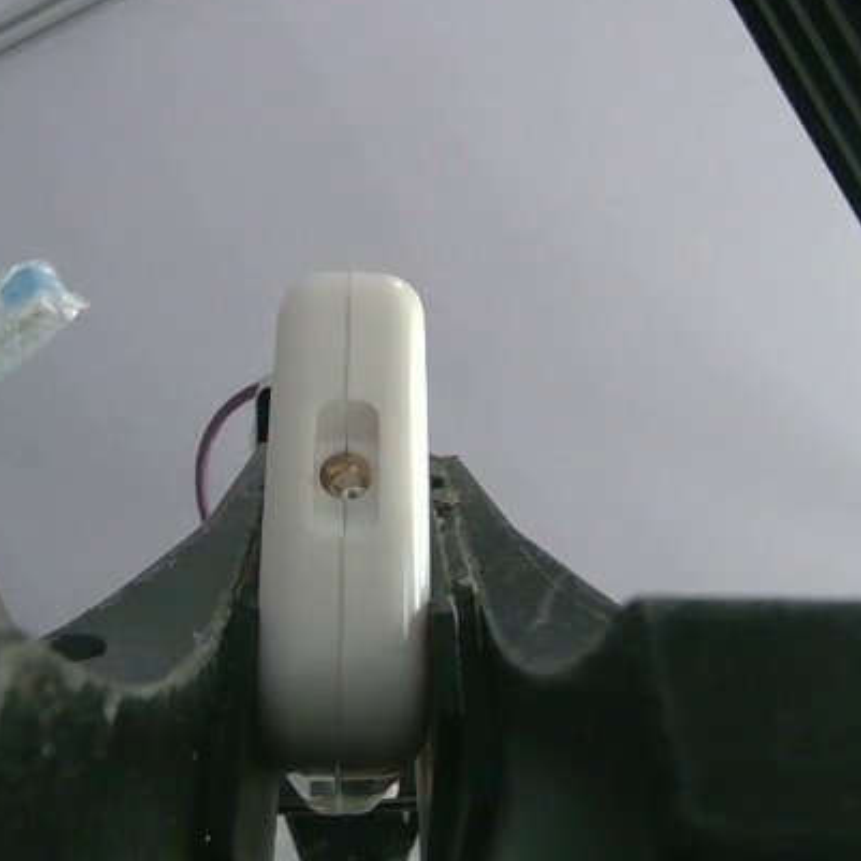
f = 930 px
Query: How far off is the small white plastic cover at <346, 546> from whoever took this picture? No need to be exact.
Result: 4 inches
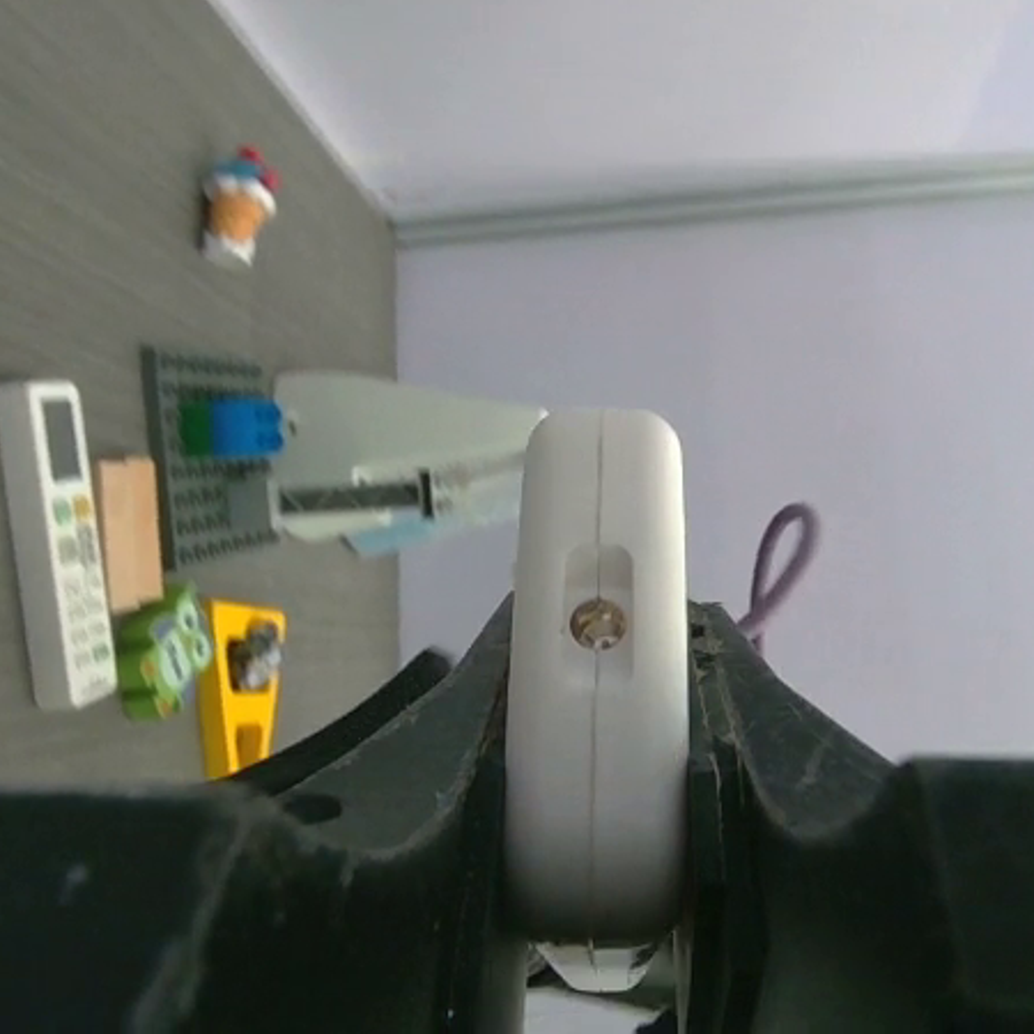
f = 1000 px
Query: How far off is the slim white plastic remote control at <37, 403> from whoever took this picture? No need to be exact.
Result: 17 inches
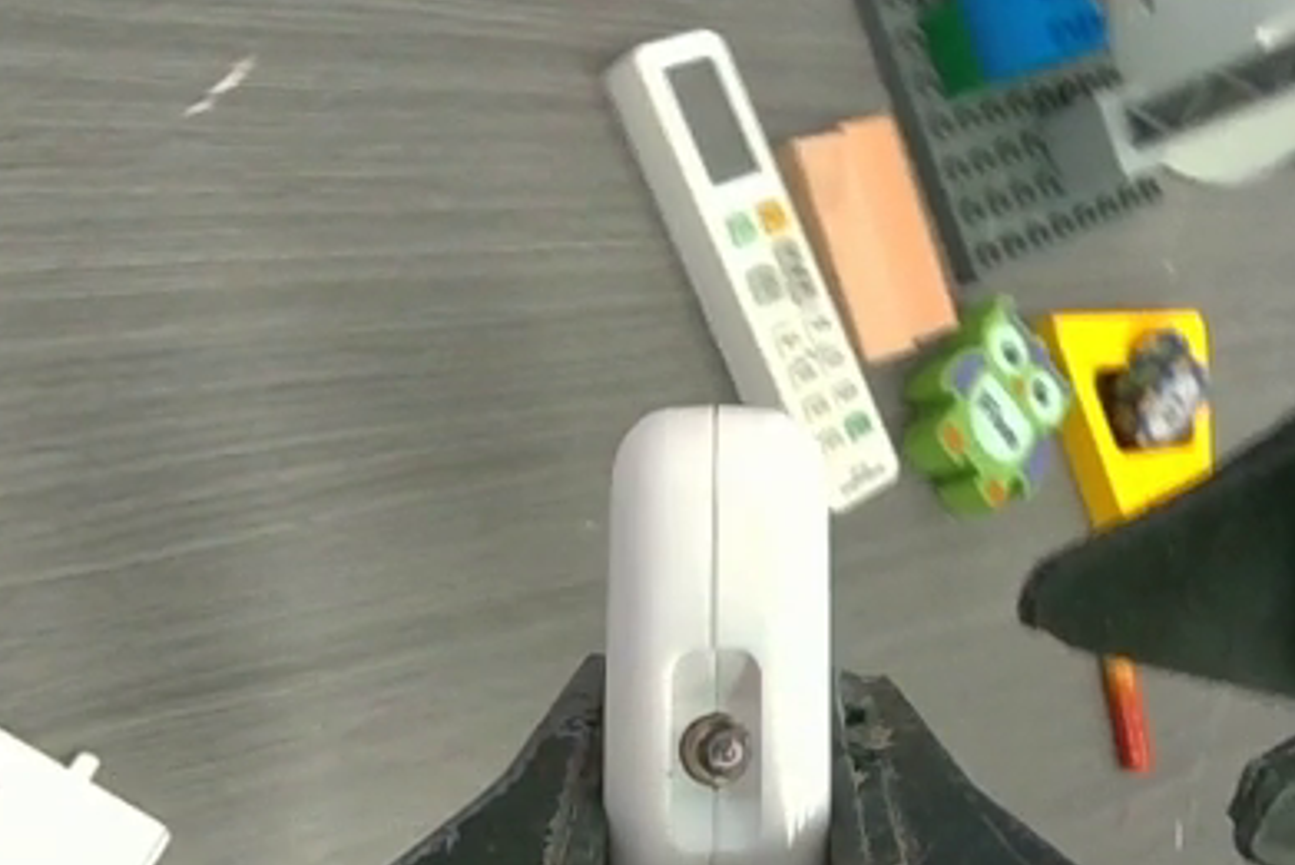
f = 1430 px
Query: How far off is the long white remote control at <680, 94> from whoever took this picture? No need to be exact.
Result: 17 inches
